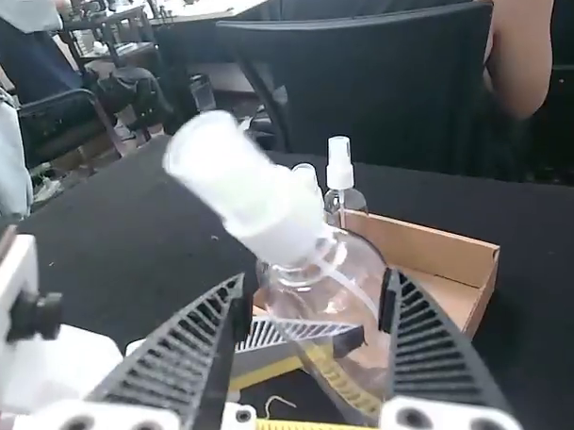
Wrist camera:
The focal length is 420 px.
Depth reading at point (204, 260)?
Answer:
20.1 inches
Depth reading at point (547, 339)?
Answer:
13.1 inches
Depth reading at the cardboard box at (432, 252)?
Answer:
15.6 inches
Depth reading at point (151, 318)?
Answer:
18.0 inches
